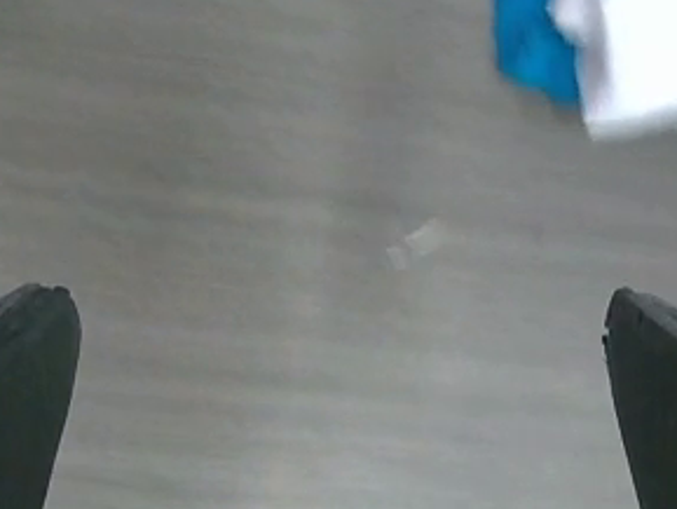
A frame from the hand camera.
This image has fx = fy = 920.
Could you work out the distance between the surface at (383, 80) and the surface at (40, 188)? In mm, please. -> Roughly 127 millimeters.
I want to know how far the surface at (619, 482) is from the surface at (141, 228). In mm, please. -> ~197 millimeters
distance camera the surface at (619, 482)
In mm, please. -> Approximately 342 millimeters.
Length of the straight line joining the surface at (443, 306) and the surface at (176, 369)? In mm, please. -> My estimate is 98 millimeters.
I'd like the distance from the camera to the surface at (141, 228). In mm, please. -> Depth: 324 millimeters.
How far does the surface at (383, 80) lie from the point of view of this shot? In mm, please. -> The depth is 335 millimeters.
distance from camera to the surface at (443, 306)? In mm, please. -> Roughly 336 millimeters.
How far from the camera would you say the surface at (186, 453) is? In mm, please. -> The depth is 325 millimeters.
